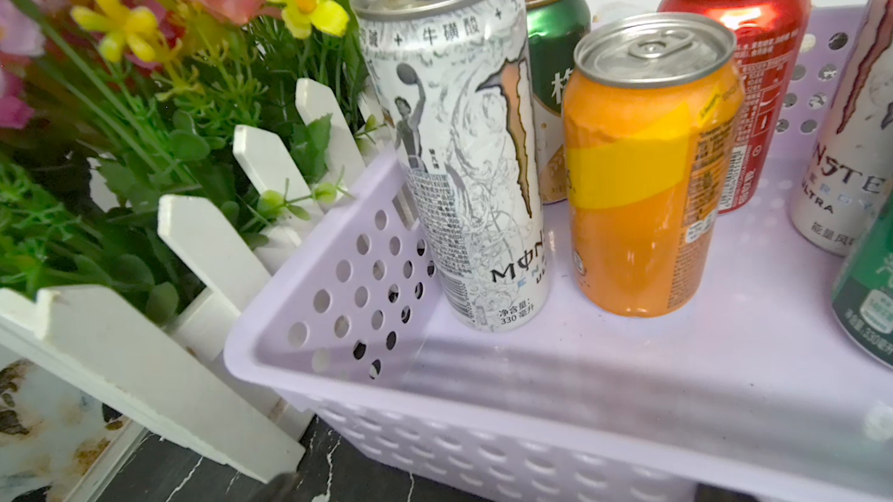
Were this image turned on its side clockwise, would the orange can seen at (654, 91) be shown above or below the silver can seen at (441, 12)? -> below
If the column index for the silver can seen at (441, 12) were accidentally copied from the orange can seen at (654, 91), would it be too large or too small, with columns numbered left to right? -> too large
